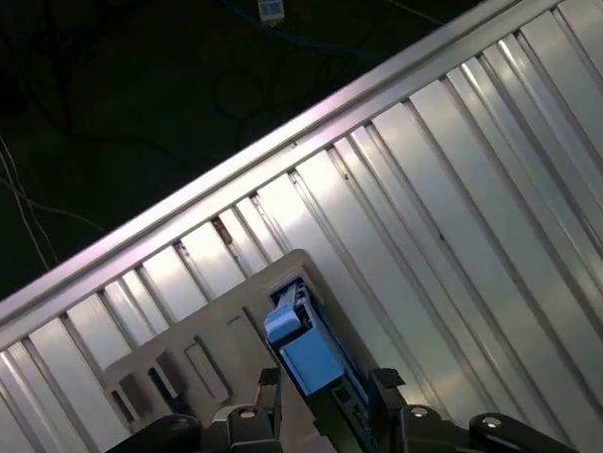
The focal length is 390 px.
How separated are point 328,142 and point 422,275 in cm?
14.4

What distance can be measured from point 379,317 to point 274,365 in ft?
0.330

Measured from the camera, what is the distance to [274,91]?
1161mm

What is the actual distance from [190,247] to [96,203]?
3.108 feet

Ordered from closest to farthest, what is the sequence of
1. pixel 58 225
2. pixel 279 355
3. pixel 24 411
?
pixel 279 355
pixel 24 411
pixel 58 225

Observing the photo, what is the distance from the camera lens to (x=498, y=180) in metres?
0.351

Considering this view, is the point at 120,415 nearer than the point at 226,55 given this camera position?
Yes

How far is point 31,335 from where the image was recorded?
1.123ft

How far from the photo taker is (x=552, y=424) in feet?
1.124

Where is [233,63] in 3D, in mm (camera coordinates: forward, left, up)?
(1164, 201, 478)

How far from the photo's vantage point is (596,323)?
1.136ft

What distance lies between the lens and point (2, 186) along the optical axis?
1.154 metres

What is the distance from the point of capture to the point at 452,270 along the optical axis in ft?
1.142

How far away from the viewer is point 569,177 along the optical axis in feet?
1.151

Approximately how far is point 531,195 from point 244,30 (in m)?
1.056

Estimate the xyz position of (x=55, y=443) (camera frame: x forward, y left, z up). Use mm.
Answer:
(339, 217, -191)

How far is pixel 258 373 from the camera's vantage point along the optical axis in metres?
0.328

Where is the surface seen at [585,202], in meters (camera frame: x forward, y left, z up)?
(0.350, -0.256, 0.021)

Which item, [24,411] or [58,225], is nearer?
[24,411]

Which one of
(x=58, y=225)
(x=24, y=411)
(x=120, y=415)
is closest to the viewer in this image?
(x=120, y=415)

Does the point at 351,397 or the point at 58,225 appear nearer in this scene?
the point at 351,397

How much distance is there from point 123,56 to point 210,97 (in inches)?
11.30

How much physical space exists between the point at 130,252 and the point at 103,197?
0.912 m
